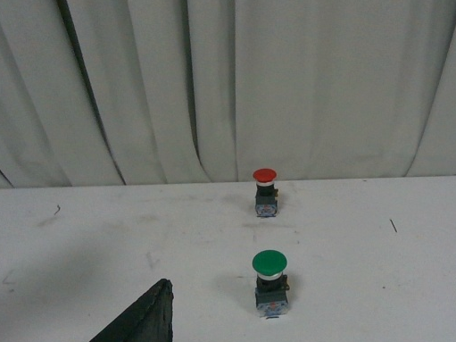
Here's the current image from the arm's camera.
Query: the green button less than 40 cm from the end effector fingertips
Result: yes
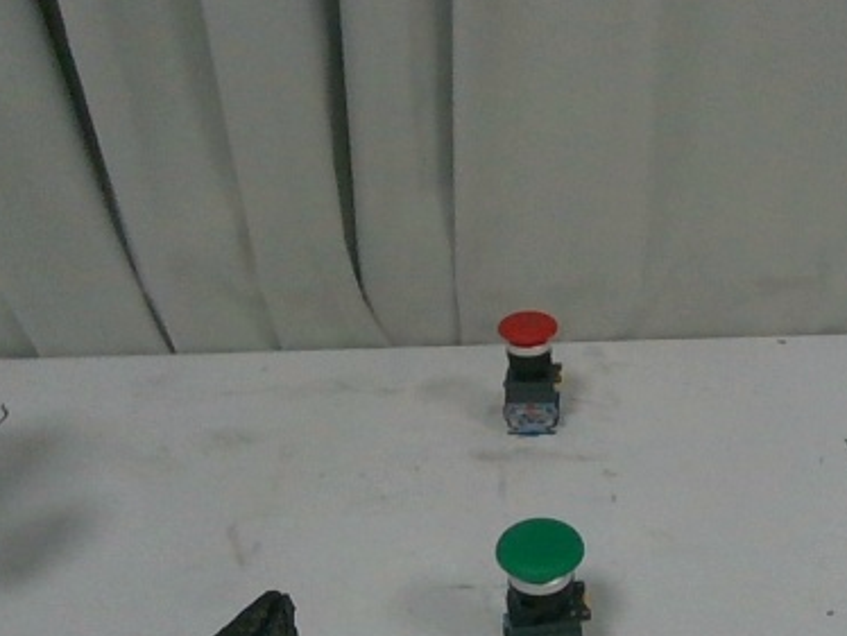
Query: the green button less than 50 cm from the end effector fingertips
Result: yes
